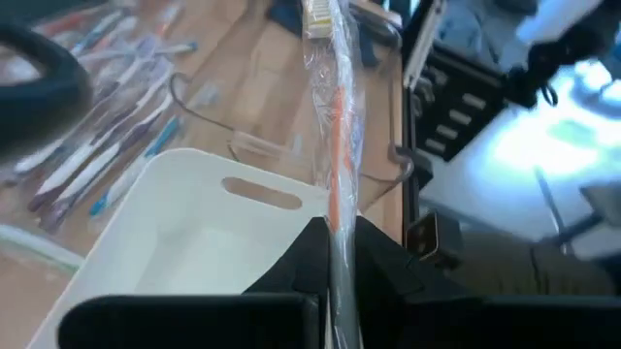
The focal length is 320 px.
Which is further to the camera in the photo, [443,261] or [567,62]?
[567,62]

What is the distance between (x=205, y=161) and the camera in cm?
20.3

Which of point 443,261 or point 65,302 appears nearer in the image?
point 65,302

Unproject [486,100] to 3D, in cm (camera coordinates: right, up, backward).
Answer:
(33.6, 14.9, -60.3)

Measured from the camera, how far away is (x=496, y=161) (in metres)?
2.09

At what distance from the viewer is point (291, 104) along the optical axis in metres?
0.40

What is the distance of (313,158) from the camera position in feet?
1.16

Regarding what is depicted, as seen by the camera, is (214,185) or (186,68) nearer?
(214,185)

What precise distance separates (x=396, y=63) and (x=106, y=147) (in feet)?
1.54

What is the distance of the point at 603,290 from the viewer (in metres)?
0.38

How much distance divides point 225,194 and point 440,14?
1.600ft

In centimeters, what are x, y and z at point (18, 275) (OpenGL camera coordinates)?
(-18.5, -6.2, -19.7)

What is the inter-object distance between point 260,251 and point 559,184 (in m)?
2.61

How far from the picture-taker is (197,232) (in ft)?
0.82

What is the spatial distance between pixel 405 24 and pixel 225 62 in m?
0.34

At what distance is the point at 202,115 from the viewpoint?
33.4 centimetres

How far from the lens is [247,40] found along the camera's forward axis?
0.46 meters

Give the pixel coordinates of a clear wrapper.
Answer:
(334, 126)
